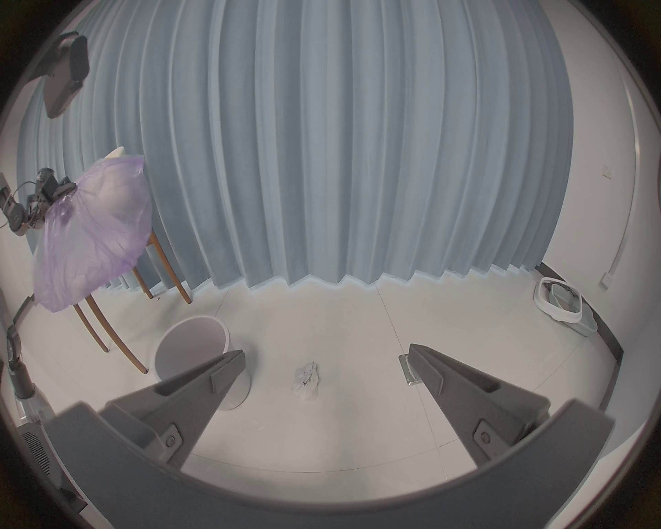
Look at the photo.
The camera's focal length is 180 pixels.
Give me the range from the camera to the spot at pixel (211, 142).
~56.0 cm.
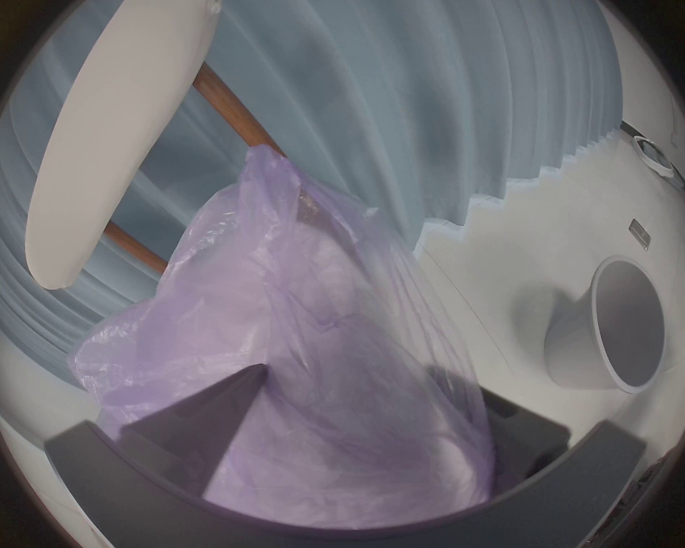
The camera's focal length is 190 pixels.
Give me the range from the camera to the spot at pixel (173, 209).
~29.6 cm.
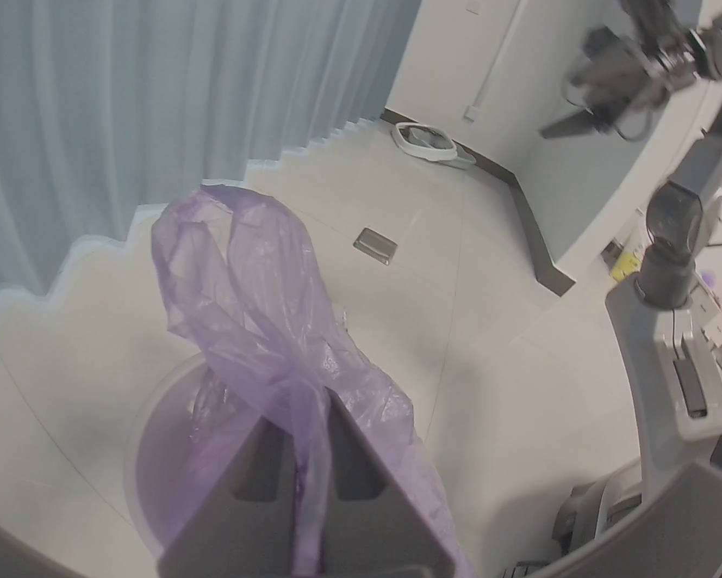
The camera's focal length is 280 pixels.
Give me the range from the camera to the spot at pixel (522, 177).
~170.8 cm.
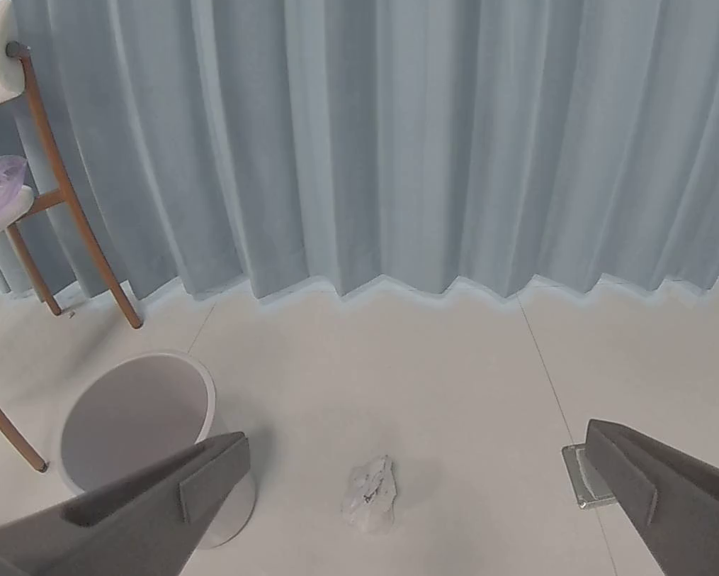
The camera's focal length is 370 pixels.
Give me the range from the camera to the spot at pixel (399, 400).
~68.8 cm.
